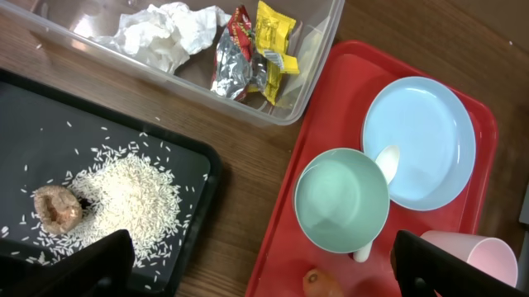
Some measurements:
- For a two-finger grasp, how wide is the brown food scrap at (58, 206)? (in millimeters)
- 37 millimeters.
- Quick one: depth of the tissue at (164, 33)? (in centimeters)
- 26.6 centimeters.
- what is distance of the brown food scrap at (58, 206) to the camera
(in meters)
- 0.263 meters.
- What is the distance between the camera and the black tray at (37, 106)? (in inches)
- 11.2 inches.
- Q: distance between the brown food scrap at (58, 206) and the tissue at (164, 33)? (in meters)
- 0.202 meters.
